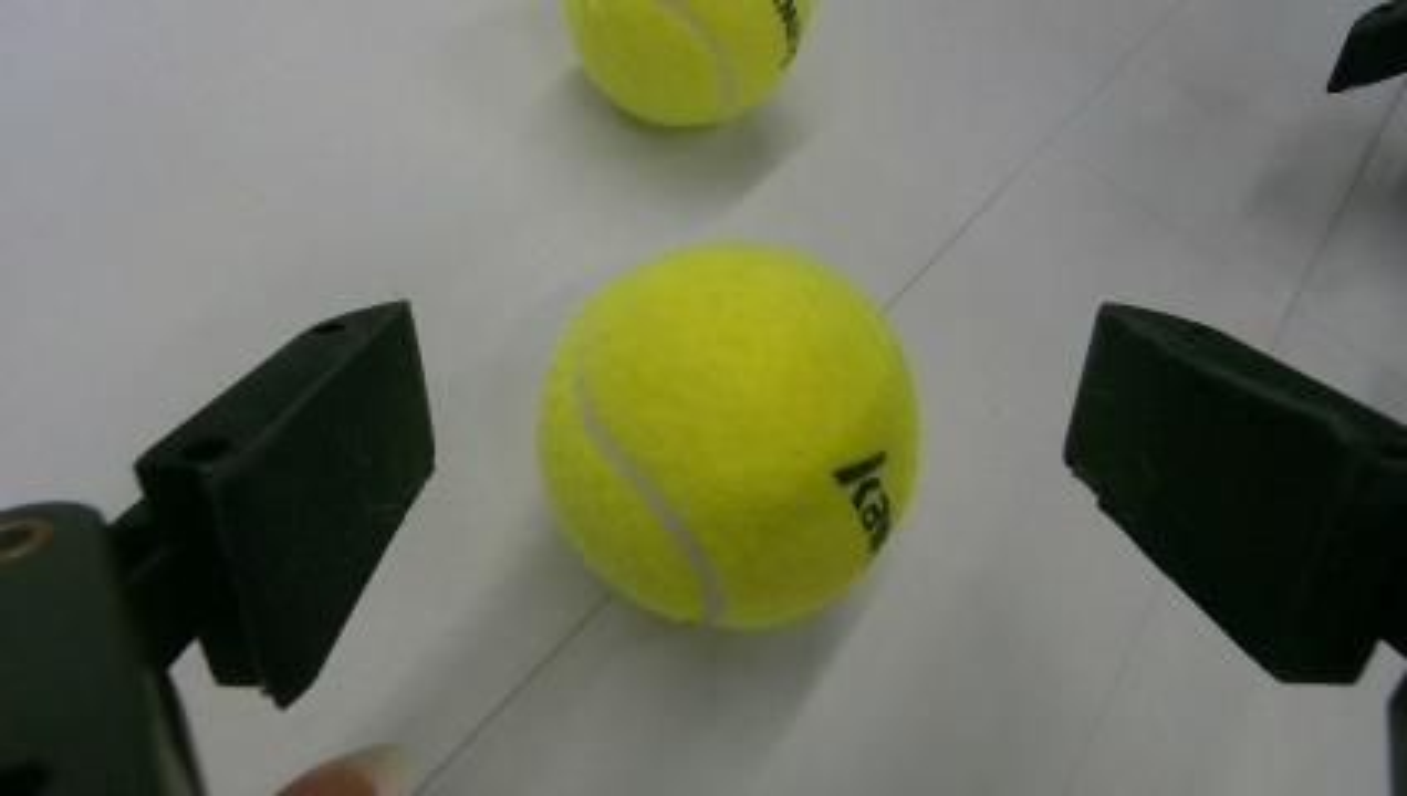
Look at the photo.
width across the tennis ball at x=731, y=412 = 58 millimetres
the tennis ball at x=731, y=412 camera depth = 97 millimetres
